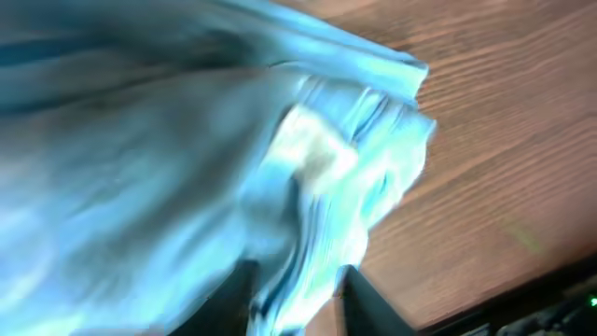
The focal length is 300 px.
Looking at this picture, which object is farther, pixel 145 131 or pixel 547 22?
pixel 547 22

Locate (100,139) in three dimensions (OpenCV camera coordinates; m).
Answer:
(-0.069, -0.010, 0.104)

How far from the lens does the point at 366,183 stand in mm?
135

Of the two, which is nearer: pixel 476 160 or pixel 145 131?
pixel 145 131

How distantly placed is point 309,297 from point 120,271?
0.272ft

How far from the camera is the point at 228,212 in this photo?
0.12 metres

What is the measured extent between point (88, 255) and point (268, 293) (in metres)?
0.07

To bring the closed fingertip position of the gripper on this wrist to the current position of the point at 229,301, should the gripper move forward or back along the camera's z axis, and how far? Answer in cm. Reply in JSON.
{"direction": "back", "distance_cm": 2.6}

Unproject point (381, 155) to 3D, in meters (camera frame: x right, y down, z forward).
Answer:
(0.034, -0.006, 0.125)

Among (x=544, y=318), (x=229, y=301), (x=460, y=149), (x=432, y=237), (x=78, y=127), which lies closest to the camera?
(x=229, y=301)

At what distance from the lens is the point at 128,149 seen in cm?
10.7

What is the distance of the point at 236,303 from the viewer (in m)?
0.08

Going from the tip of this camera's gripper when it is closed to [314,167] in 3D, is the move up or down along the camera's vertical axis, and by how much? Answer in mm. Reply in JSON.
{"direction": "up", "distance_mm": 34}

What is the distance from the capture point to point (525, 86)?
7.11 inches

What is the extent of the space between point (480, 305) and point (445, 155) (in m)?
0.22

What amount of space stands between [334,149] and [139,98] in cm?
7.2

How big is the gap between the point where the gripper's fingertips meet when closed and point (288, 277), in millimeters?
43

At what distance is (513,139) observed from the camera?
202 millimetres

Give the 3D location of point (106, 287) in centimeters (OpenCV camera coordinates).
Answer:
(-7.9, 4.9, 12.3)

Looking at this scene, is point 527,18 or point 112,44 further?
point 527,18

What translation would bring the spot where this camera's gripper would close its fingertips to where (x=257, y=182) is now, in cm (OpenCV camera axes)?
(-1.5, -2.8, 2.4)

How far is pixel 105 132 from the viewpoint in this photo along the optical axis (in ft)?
0.34

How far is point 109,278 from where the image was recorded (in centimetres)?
12.2

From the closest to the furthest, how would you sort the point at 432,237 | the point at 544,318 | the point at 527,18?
the point at 527,18 → the point at 432,237 → the point at 544,318

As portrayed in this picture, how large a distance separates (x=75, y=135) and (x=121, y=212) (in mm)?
31

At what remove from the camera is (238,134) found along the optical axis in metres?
0.11

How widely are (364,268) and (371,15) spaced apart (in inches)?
6.94
